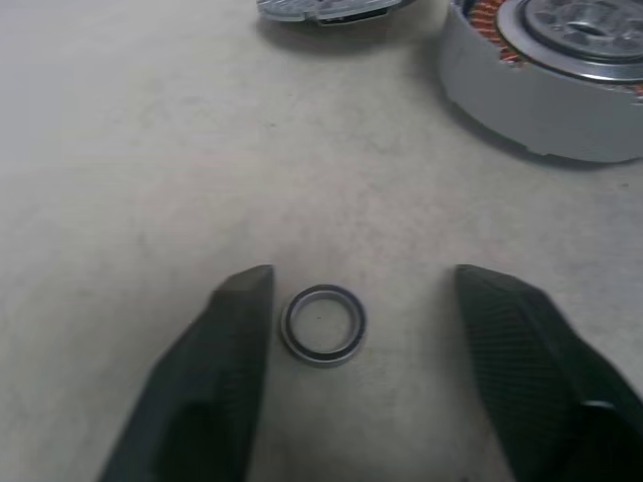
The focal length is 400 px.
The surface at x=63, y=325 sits 98 millimetres from the camera.
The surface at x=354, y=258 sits 106 millimetres from the camera.
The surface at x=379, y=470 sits 79 millimetres from the camera.
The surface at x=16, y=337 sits 96 millimetres from the camera.
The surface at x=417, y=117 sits 137 millimetres from the camera.
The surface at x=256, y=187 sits 121 millimetres from the camera.
